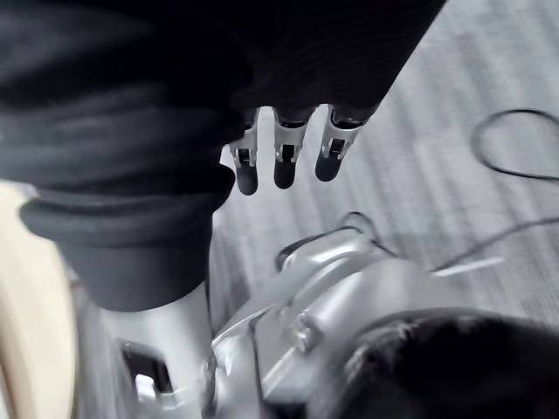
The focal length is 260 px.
> Taking the spot at pixel (x=177, y=290) as the reference, how far behind it is the spot at pixel (x=349, y=181) in depth?
A. 21.6 inches
B. 14.1 inches
A
> Taking the spot at pixel (x=313, y=53) as the reference, how far behind it is the spot at pixel (x=494, y=132) in depth?
A. 10.9 inches
B. 18.4 inches
C. 31.0 inches
D. 6.5 inches
B
> Taking the spot at pixel (x=542, y=343) as the reference, how far behind it is the spot at pixel (x=505, y=277) in depth?
A. 10.5 inches
B. 7.2 inches
C. 15.2 inches
D. 5.0 inches
C
> camera to the spot at pixel (x=342, y=205) distance pls
A. 112.0 inches
B. 23.9 inches
C. 51.7 inches
B
> What's the straight distance from the spot at pixel (x=542, y=343) over to the spot at pixel (x=349, y=181)?
A. 42.8 inches
B. 30.0 inches
C. 14.8 inches
D. 21.1 inches
D
